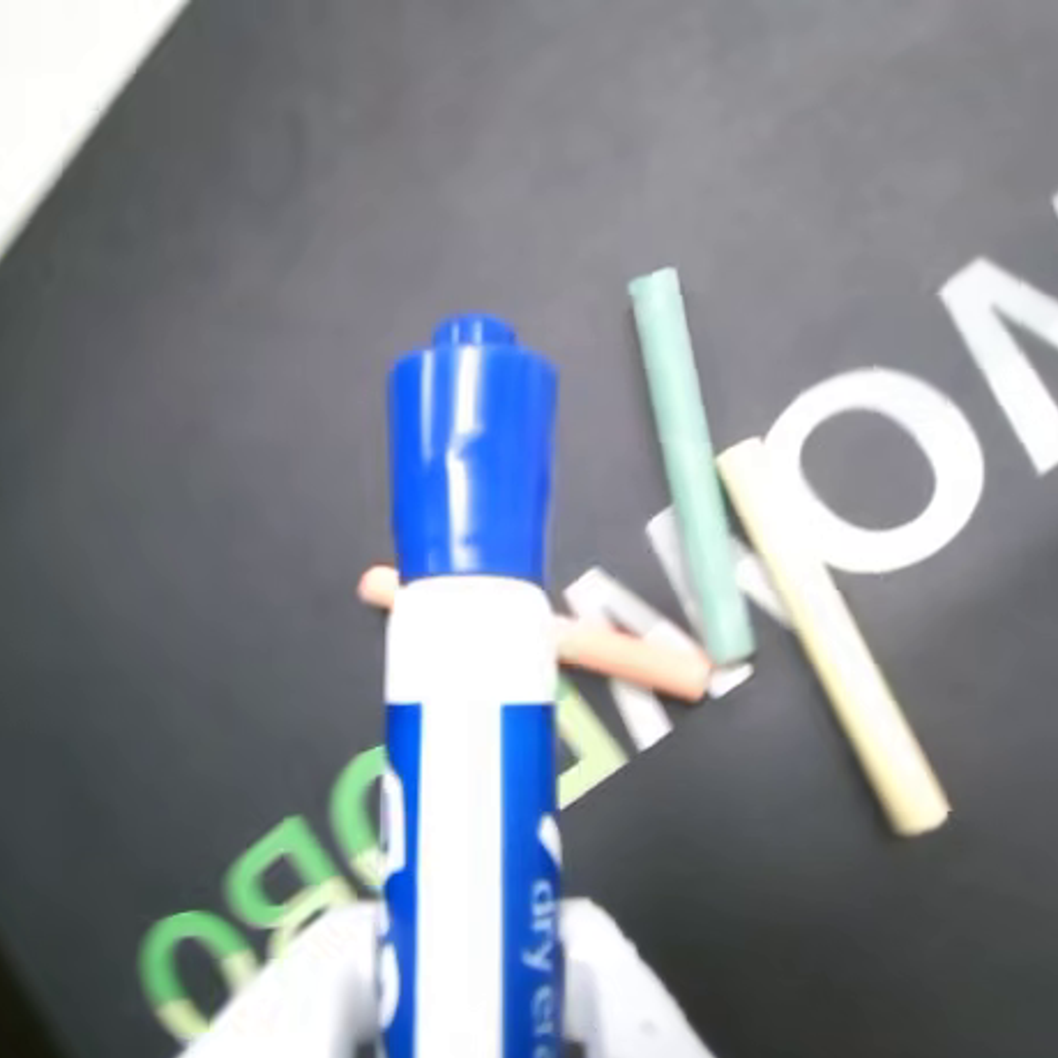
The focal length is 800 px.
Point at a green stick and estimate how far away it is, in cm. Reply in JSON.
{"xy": [690, 462], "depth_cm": 16.0}
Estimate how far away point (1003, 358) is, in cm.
14.9
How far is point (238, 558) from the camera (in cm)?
20.9
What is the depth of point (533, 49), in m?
0.173
